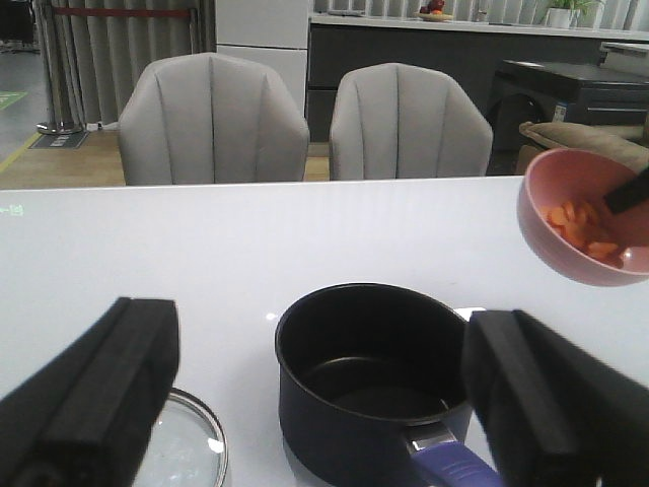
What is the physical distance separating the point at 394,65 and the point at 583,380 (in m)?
1.456

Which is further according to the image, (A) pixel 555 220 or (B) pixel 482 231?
(B) pixel 482 231

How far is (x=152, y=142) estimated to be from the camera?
1.238 m

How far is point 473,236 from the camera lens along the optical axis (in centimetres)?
78.6

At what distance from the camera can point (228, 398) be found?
1.473ft

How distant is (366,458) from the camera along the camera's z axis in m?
0.344

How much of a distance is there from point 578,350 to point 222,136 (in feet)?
4.350

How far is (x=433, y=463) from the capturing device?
0.303m

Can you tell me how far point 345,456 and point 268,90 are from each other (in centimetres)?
111.1

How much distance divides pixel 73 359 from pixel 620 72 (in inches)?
97.65

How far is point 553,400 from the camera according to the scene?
8.3 cm

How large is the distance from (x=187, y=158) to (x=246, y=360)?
92.9 centimetres

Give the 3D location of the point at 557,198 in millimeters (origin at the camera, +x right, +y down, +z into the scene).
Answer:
(211, -21, 455)

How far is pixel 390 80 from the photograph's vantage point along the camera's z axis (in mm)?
1419

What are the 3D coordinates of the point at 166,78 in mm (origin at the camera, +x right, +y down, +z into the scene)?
(-402, -360, 1266)

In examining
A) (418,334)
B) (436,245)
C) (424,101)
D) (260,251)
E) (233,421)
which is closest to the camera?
(233,421)

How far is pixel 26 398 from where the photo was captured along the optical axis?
0.235 feet

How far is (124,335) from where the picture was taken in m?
0.087

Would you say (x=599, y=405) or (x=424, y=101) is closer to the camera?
(x=599, y=405)

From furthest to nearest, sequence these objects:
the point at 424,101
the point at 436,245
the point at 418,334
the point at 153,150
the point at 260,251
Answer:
the point at 424,101 → the point at 153,150 → the point at 436,245 → the point at 260,251 → the point at 418,334

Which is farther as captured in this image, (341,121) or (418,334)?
(341,121)

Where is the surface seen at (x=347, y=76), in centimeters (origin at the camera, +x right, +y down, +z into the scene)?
(6.1, -40.4, 139.6)
